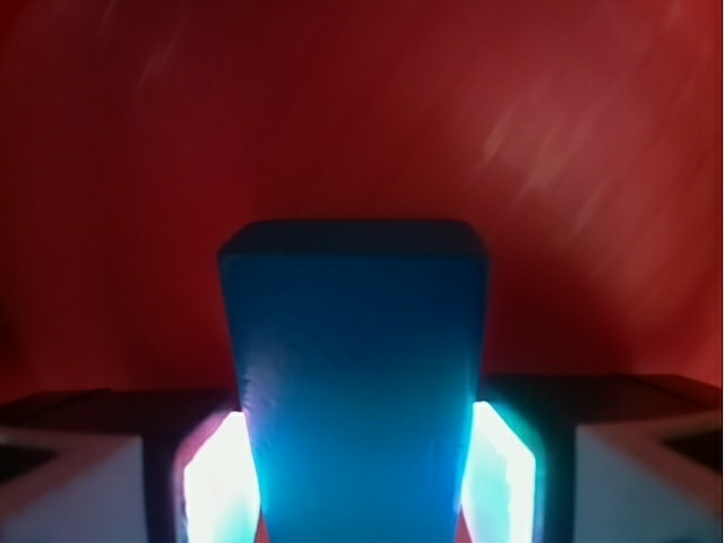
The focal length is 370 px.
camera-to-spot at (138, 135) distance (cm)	6.5
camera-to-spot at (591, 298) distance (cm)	7.3
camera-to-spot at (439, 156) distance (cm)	6.4
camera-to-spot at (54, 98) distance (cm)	6.3
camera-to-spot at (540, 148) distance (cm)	6.3
